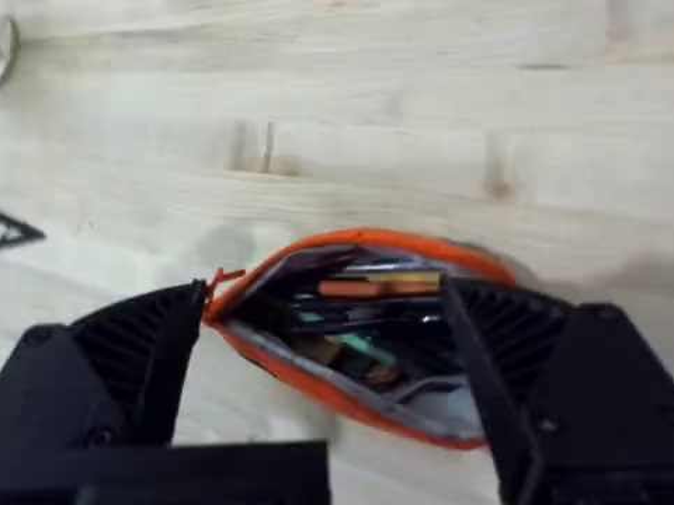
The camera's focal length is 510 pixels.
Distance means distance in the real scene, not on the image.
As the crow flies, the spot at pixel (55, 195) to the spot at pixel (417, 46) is 43.0cm.
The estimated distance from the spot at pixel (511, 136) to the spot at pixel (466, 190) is 4.6cm.
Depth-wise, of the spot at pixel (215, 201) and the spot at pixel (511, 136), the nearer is the spot at pixel (511, 136).
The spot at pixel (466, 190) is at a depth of 36.4cm.
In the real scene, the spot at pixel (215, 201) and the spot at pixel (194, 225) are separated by 3.2cm, point to point.
